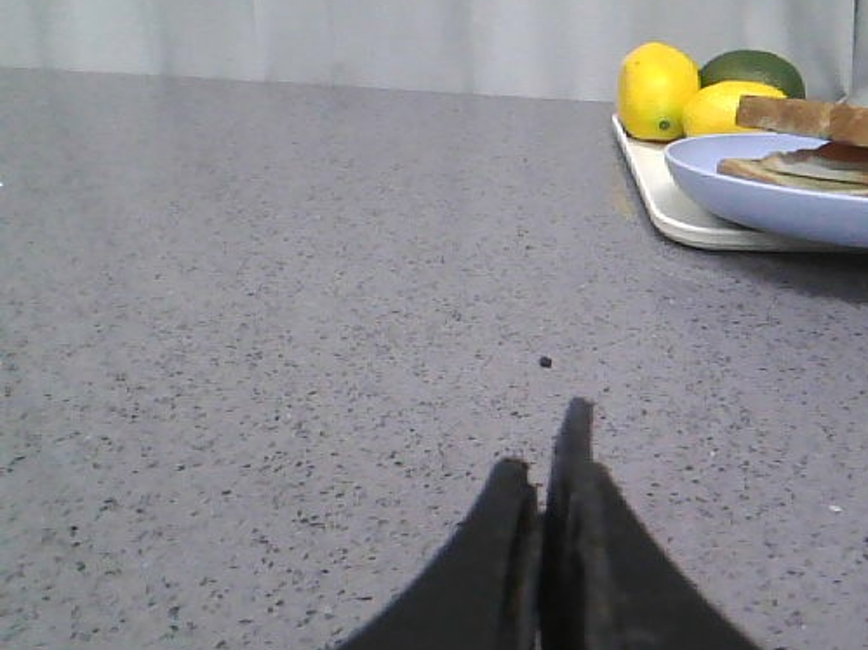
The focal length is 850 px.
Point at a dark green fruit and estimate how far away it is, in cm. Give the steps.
Pixel: (752, 70)
Opposite edges: (704, 64), (800, 77)
Apparent size = √((800 − 704)² + (77 − 64)²) = 97 px
Real size ≈ 7.2 cm
Depth = focal length × real size / apparent size = 850 × 7.2 / 97 = 63.1 cm
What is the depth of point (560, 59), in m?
0.757
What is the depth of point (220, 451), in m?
0.291
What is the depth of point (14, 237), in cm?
43.9
